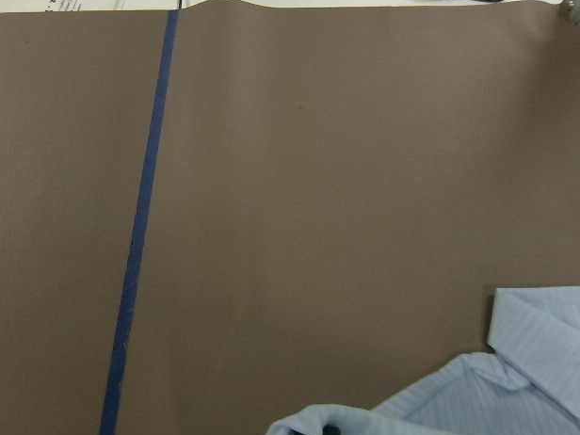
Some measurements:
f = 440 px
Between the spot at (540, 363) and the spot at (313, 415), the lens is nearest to the spot at (313, 415).
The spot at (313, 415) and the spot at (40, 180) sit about 10.8 inches from each other.
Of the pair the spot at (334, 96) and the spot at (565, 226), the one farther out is the spot at (334, 96).
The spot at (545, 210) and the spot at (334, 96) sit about 7.3 inches from each other.
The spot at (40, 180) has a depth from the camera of 13.5 inches.
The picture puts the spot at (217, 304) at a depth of 11.8 inches.
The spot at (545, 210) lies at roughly 12.7 inches from the camera.
